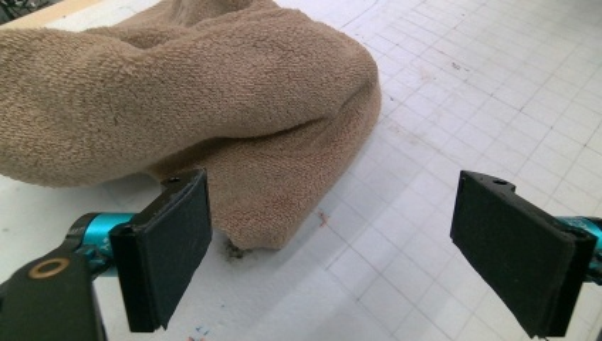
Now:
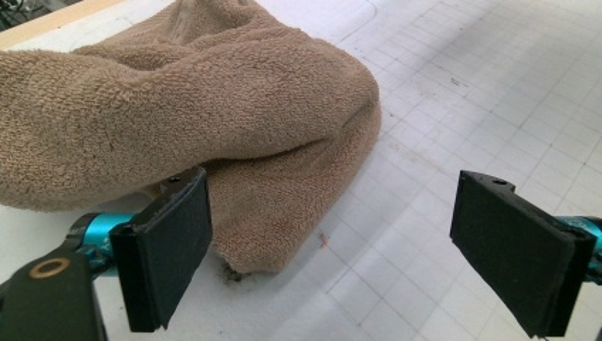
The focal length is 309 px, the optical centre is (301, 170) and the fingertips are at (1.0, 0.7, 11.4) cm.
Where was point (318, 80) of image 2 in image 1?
[317, 58]
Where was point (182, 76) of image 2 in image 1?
[183, 51]
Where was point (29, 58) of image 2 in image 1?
[35, 36]
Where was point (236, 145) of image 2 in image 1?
[236, 122]
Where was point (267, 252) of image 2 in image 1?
[268, 227]
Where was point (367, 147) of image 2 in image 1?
[366, 128]
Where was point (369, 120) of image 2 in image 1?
[368, 101]
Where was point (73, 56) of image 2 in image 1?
[77, 33]
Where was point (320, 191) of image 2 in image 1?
[319, 169]
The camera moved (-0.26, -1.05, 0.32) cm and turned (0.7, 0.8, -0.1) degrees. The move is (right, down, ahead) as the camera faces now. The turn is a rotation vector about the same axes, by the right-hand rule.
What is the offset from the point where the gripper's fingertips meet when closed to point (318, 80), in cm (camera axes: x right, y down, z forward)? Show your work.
Match in image 1: (317, 58)
Lens distortion: small
Corrected for the turn = (317, 58) rotated by (-0.7, -0.8, 0.1) degrees = (313, 62)
Shift in y = 62 - 80 = -18 px
Pixels from centre = 62 - 170 = -108 px
Depth = (focal length * move down - pixels from centre * move ahead) / shift = (309 * (-1.05) - (-108) * 0.32) / (-18) = (-324.45 - (-34.56)) / (-18) = -289.89 / (-18) = 16.1 cm
Right of the camera = (x - centre x) * depth / focal length = (318 - 301) * 16.1 / 309 = 0.9 cm
Down from the camera = (y - centre y) * depth / focal length = (80 - 170) * 16.1 / 309 = -4.7 cm
Offset = (right, down, depth) - fingertips = (0.9, -4.7, 16.1) - (1.0, 0.7, 11.4) = (-0.1, -5.4, 4.7) cm
If I closed now, would that point be between the fingertips? no
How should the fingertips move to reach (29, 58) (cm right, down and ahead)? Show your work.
Match in image 1: (35, 36)
Lens distortion: small
Corrected for the turn = (35, 36) rotated by (-0.7, -0.8, 0.1) degrees = (29, 38)
Shift in y = 38 - 58 = -20 px
Pixels from centre = 38 - 170 = -132 px
Depth = (focal length * move down - pixels from centre * move ahead) / shift = (309 * (-1.05) - (-132) * 0.32) / (-20) = (-324.45 - (-42.24)) / (-20) = -282.21 / (-20) = 14.1 cm
Right of the camera = (x - centre x) * depth / focal length = (29 - 301) * 14.1 / 309 = -12.4 cm
Down from the camera = (y - centre y) * depth / focal length = (58 - 170) * 14.1 / 309 = -5.1 cm
Offset = (right, down, depth) - fingertips = (-12.4, -5.1, 14.1) - (1.0, 0.7, 11.4) = (-13.4, -5.8, 2.7) cm
If I closed now, would that point be between the fingertips? no
